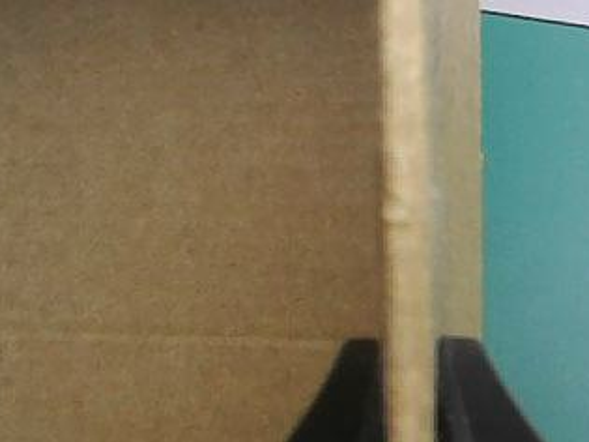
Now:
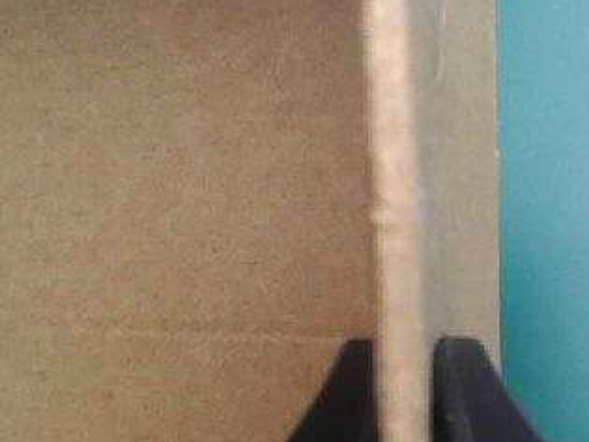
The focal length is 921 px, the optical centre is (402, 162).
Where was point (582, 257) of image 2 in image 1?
hidden
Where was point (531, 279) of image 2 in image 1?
hidden
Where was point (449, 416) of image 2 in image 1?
on the gripper
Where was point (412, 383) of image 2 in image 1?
moved
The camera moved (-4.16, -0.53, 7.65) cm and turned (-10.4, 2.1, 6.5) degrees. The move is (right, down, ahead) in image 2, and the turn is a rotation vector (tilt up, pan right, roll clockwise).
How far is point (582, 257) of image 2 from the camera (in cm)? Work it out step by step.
In image 1: hidden, so can't triangulate
Estimated depth ≈ 34.9 cm
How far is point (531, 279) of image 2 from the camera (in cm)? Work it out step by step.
In image 1: hidden, so can't triangulate
Estimated depth ≈ 35.1 cm
